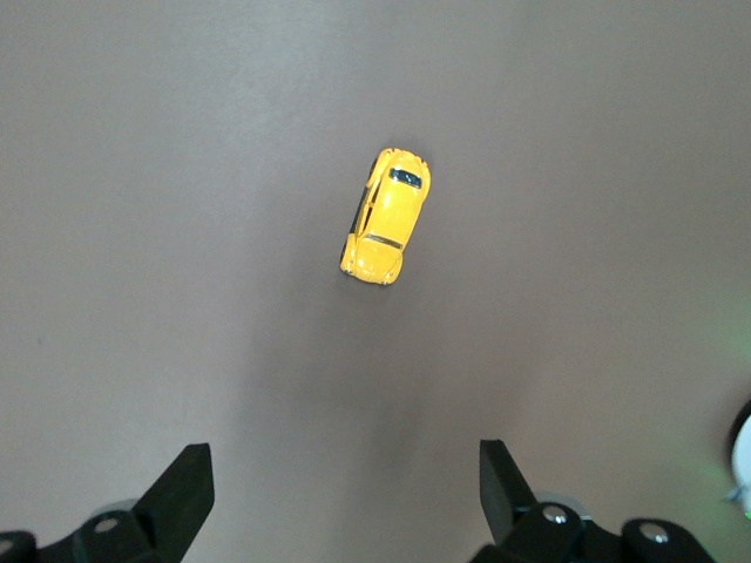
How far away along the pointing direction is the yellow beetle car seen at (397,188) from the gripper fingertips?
0.184m
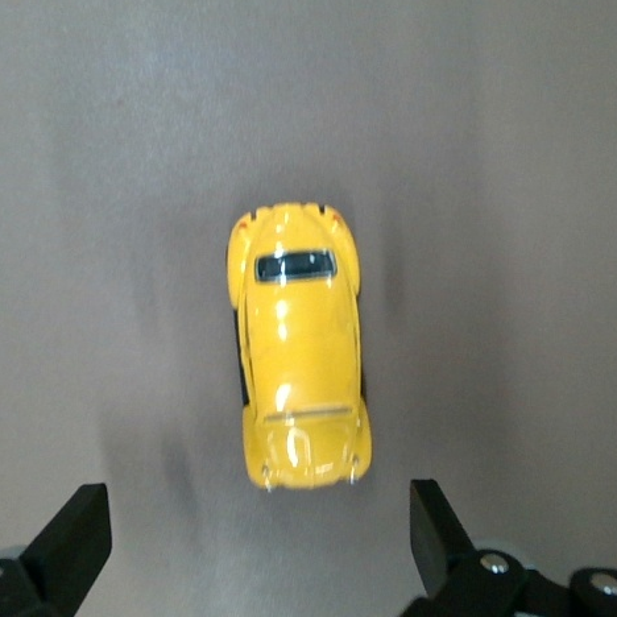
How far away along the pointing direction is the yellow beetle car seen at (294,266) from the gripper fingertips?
0.012m
